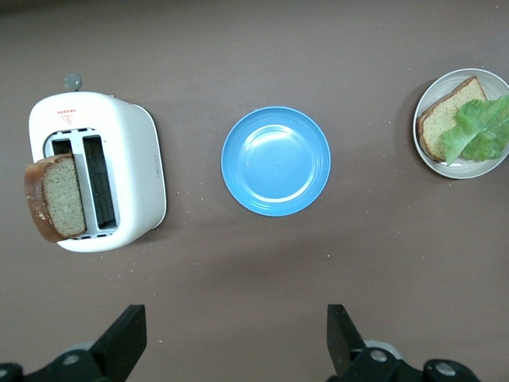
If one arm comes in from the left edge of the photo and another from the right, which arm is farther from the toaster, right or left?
right
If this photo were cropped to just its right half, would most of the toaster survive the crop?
no
